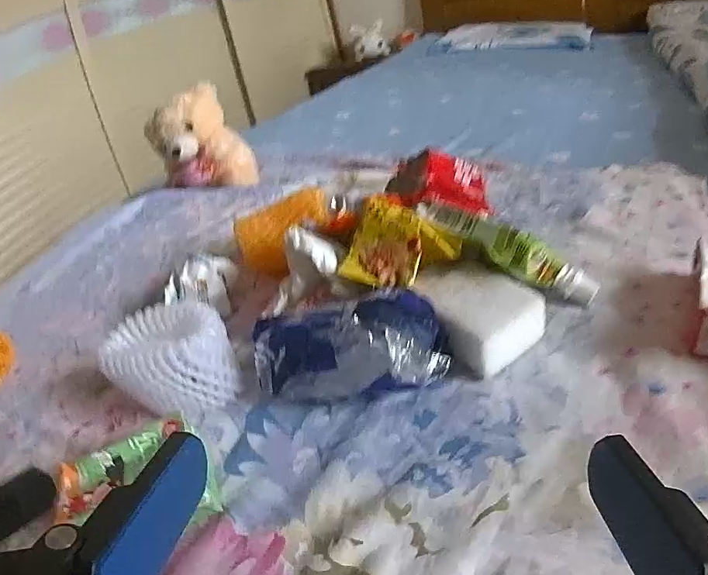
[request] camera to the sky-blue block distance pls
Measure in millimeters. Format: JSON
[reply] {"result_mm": null}
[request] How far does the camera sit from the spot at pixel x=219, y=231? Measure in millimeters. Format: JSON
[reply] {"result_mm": 497}
